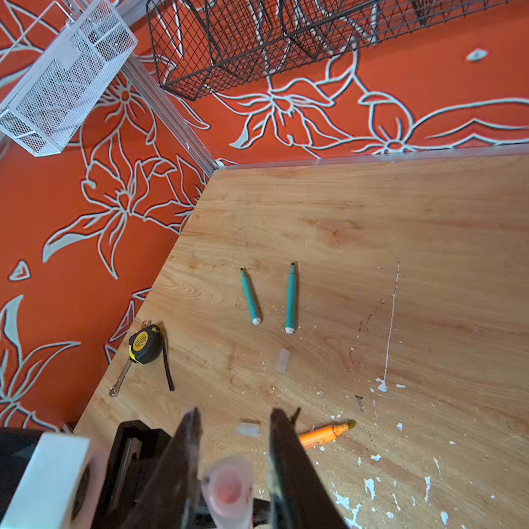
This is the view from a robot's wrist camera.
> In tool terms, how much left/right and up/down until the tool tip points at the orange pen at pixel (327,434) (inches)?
right 4.9, down 10.9
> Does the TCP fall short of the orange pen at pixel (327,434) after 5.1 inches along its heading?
yes
